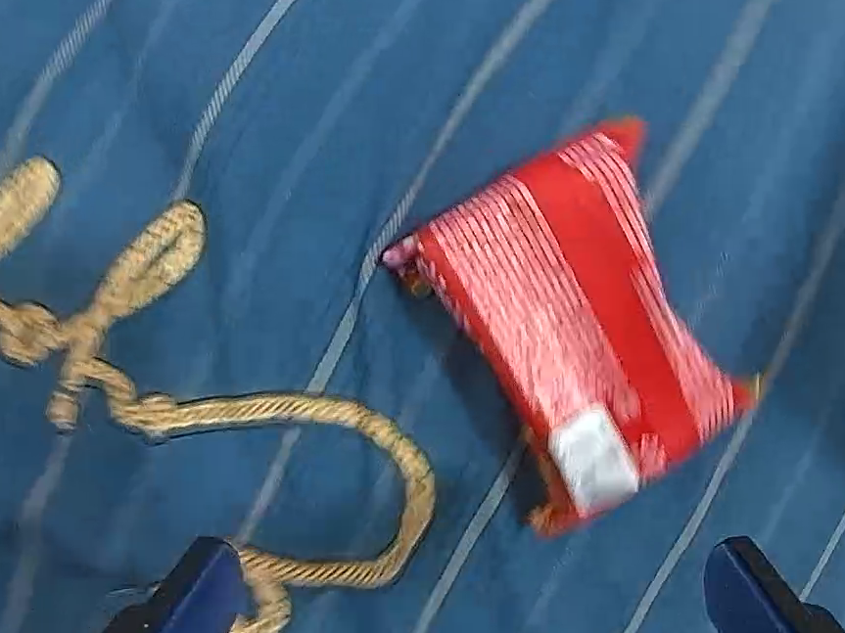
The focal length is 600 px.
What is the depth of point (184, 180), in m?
0.154
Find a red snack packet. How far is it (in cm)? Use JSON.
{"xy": [544, 272], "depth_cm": 14.9}
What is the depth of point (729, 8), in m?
0.171
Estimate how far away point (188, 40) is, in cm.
14.9
